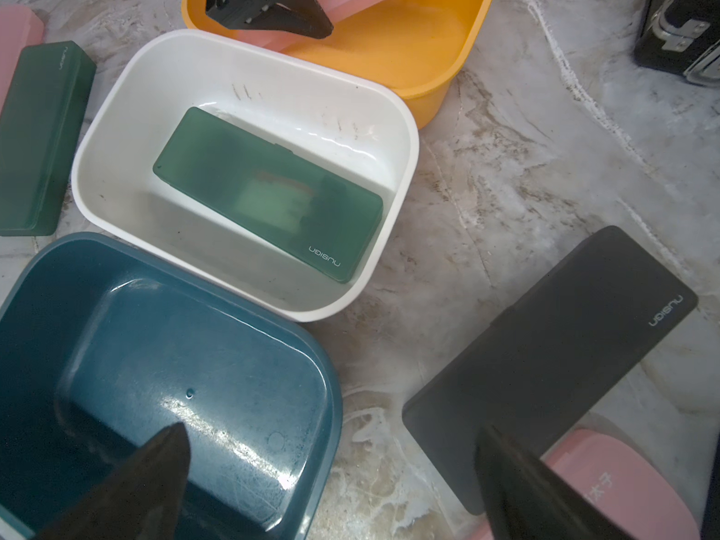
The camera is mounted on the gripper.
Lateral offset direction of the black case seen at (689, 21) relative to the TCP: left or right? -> From what I can see, right.
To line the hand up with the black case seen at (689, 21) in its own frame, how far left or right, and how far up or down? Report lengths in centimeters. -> Move the gripper 25.4 centimeters to the right and 13.5 centimeters up.
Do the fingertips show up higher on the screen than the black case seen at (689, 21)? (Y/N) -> N.
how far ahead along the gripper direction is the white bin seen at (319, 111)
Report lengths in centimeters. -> The white bin seen at (319, 111): 22.0 centimeters.
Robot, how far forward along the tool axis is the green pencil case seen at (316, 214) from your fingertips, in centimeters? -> 17.0 centimeters.
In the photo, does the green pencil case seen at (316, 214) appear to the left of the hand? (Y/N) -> Y
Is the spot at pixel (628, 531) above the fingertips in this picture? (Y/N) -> N.
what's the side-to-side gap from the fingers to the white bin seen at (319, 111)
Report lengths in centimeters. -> Roughly 1.3 centimeters to the left.
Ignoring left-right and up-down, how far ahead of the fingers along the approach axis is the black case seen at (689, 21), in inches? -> 8.3 inches forward.
